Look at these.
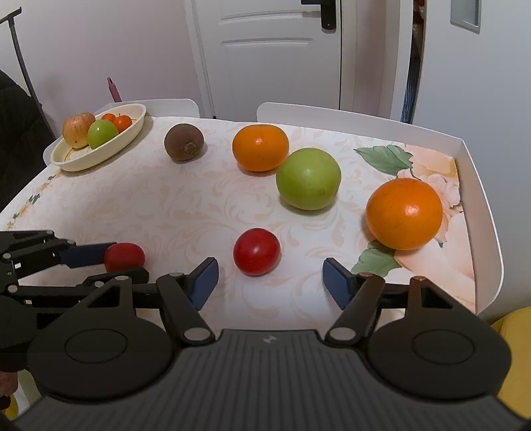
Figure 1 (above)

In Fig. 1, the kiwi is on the left.
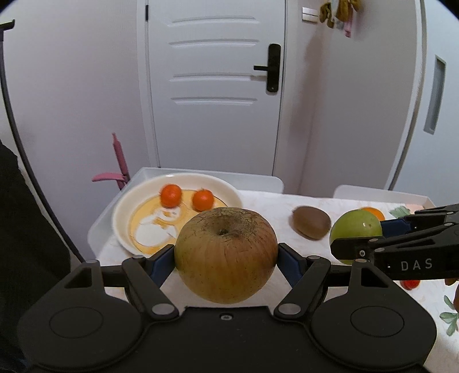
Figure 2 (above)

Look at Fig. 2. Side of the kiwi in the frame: right.
